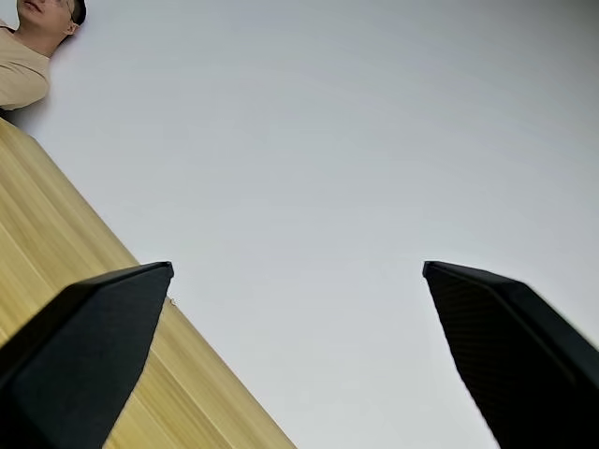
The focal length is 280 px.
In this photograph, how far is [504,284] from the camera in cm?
6.5

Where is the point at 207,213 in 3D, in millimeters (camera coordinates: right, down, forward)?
(-247, -81, 762)

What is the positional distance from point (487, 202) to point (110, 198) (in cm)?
100.5

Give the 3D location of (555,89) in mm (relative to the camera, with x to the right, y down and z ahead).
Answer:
(721, -435, 787)

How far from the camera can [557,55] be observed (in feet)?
2.644

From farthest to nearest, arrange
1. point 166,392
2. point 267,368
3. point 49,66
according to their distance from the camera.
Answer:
1. point 49,66
2. point 267,368
3. point 166,392

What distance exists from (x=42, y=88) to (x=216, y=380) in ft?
3.316

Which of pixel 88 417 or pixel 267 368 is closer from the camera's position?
pixel 88 417

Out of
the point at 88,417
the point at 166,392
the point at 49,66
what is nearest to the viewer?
the point at 88,417

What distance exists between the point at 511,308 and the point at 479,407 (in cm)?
3.1

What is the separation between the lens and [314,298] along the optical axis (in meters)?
0.707

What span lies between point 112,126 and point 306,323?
780 mm

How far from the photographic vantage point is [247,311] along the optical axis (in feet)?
2.328

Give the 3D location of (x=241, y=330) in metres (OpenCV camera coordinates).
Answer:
(-0.144, 0.215, 0.701)

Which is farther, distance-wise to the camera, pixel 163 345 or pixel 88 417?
pixel 163 345

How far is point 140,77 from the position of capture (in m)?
0.842

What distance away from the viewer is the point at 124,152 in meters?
0.805

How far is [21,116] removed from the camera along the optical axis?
84.5 centimetres

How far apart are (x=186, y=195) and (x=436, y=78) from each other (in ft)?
2.535

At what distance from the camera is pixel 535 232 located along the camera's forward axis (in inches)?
28.28

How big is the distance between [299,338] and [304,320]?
43 millimetres

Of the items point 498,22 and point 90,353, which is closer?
point 90,353

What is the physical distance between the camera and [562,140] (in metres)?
0.759
